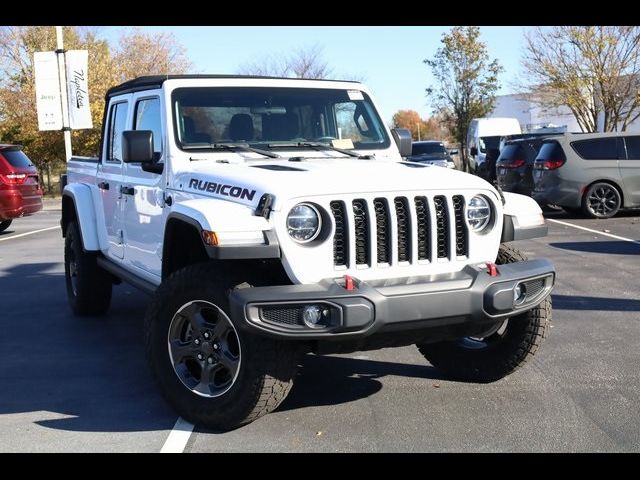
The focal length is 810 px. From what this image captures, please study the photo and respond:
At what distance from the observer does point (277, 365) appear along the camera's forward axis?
4188 mm

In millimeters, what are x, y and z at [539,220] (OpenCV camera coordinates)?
(1334, -118, 4922)

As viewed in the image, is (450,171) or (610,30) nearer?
(450,171)

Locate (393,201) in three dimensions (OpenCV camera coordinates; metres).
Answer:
(0.40, -0.21, 4.36)

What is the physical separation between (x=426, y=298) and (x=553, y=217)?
13286mm

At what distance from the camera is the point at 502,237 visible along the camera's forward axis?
4.74 m

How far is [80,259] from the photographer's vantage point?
7402 millimetres

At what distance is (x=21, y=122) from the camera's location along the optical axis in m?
33.7

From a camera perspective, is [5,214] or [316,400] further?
[5,214]

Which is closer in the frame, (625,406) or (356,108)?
(625,406)

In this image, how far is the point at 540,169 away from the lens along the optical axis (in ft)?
52.1

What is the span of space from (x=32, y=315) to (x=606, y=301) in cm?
562

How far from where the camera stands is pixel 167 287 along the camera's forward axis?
14.9ft

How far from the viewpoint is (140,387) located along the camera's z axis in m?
5.41

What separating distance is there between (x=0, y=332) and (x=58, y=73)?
1709 centimetres

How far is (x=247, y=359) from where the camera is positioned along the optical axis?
13.8ft

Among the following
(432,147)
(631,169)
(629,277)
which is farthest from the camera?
(432,147)

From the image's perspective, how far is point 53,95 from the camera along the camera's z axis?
22.7 metres

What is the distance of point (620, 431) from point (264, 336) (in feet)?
6.51

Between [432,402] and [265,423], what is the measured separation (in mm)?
1048

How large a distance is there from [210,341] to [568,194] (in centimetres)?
1254

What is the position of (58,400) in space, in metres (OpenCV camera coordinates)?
(-1.67, 1.03, 5.18)

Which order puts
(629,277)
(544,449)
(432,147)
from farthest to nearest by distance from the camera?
1. (432,147)
2. (629,277)
3. (544,449)
